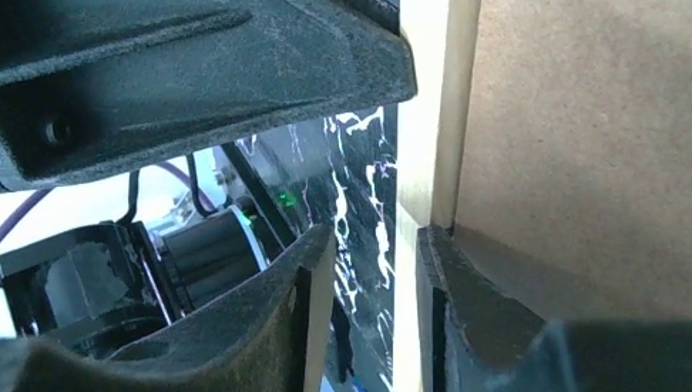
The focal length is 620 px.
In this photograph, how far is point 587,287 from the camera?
0.374 feet

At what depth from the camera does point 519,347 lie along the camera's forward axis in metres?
0.074

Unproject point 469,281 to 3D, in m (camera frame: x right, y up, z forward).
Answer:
(0.021, -0.014, 0.102)

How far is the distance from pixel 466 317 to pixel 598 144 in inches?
1.41

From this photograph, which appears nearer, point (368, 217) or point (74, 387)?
point (74, 387)

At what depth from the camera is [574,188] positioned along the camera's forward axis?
4.18 inches

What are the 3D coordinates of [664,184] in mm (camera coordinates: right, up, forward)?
(47, 2, 87)

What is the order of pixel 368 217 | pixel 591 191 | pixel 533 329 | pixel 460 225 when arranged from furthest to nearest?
1. pixel 368 217
2. pixel 460 225
3. pixel 591 191
4. pixel 533 329

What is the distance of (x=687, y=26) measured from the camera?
74 mm

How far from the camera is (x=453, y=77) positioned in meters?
0.121

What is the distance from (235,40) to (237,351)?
0.067 meters

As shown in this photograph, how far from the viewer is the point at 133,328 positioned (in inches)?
13.83

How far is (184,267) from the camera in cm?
37.7

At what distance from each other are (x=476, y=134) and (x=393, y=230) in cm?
8.8

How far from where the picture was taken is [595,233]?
10.5 centimetres

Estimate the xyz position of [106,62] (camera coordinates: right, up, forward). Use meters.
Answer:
(-0.047, 0.027, 0.126)

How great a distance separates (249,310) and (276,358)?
0.011 metres

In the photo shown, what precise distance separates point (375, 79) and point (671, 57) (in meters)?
0.060

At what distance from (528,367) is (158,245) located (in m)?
0.363

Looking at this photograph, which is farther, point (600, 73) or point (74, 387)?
point (600, 73)

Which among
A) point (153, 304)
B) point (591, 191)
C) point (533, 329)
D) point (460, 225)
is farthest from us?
point (153, 304)

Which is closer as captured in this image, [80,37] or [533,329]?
[533,329]

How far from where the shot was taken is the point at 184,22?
0.386 feet
